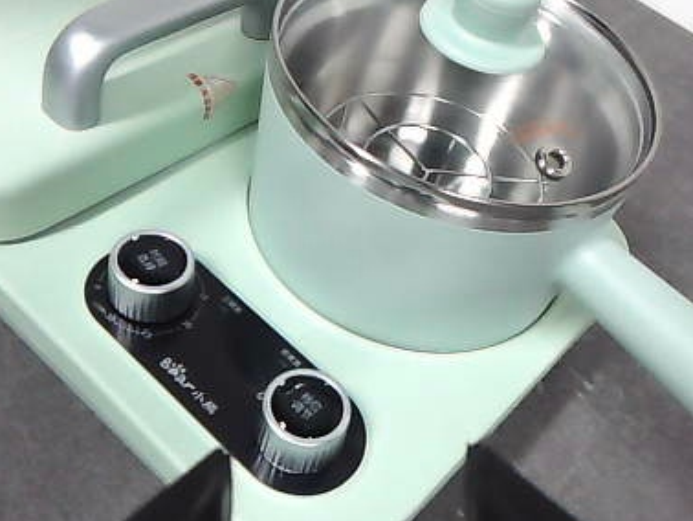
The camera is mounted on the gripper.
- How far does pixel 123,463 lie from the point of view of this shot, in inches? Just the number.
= 13.6
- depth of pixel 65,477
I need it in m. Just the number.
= 0.336
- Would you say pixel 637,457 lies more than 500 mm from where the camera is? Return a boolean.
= false
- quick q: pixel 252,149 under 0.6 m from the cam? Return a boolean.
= true
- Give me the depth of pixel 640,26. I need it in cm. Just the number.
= 67.2
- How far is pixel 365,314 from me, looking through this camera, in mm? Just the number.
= 334
